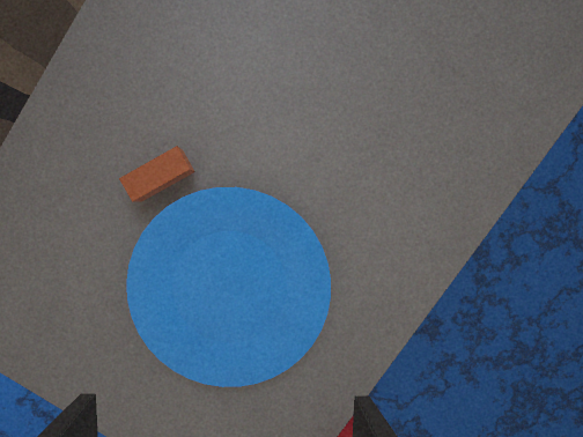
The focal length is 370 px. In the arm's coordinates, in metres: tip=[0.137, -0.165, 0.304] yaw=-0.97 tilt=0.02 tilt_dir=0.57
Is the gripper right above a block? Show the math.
Block: pixel (156, 175)
Spot straight below the gripper: (246, 269)
Error right in the image ≈ -0.094 m
Error up in the image ≈ 0.104 m
Image right, in the arm's axes = (cos(yaw), sin(yaw)) = (cos(-0.97), sin(-0.97)) = (0.565, -0.825)
Image up, in the arm's axes = (-sin(yaw), cos(yaw)) = (0.825, 0.565)
Move = error right × image right + error up × image up = -0.094 × (0.565, -0.825) + 0.104 × (0.825, 0.565) = (0.033, 0.136) m
New position = tip + move = (0.137, -0.165) + (0.033, 0.136) = (0.170, -0.029) m
Distance to move = √(0.033² + 0.136²) = 0.140 m
Lined up (within 0.02 m)? 0.140 ≥ 0.02, so no
